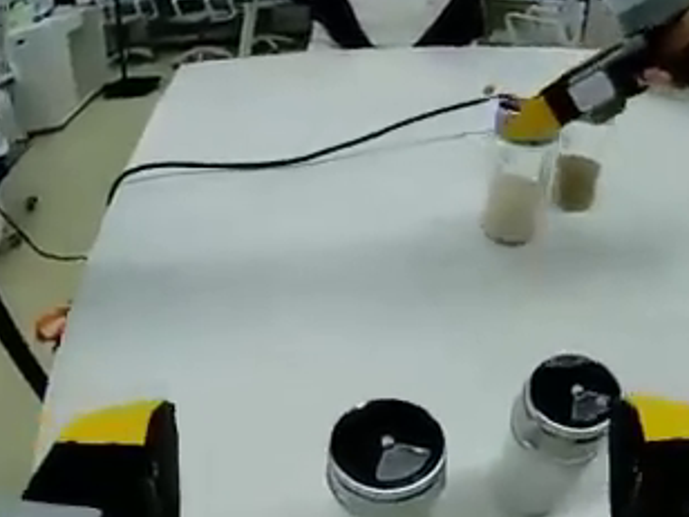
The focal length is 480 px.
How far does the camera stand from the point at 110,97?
3229mm

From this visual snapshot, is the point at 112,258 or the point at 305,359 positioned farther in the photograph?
the point at 112,258

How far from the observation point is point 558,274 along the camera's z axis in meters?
0.37

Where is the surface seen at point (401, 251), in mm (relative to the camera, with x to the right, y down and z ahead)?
(49, -6, 404)

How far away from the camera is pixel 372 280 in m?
0.37

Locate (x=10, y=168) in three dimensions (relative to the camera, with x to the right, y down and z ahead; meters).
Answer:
(-0.285, -0.063, 0.318)

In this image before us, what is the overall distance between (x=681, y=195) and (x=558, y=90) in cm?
31.2

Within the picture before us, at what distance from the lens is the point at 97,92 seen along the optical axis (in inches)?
129.06

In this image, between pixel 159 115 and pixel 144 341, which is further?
pixel 159 115

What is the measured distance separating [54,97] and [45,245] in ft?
5.08

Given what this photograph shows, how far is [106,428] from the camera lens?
0.09m

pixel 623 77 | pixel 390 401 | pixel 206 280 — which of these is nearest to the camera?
pixel 390 401

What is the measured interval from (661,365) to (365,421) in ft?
0.78

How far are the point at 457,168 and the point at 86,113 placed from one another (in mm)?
3369

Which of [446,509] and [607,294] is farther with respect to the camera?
[607,294]

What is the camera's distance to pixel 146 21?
3841 mm

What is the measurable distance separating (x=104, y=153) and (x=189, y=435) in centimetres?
258.8

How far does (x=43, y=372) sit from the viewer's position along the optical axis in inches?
23.31

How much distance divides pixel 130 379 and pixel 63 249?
1.71m

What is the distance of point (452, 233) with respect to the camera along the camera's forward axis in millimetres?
420

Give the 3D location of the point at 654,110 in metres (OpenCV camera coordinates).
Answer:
(0.589, -0.270, 0.724)

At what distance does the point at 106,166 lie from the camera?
2.25 metres

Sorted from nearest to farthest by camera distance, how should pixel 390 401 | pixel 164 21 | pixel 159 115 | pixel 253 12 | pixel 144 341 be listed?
pixel 390 401 → pixel 144 341 → pixel 159 115 → pixel 253 12 → pixel 164 21
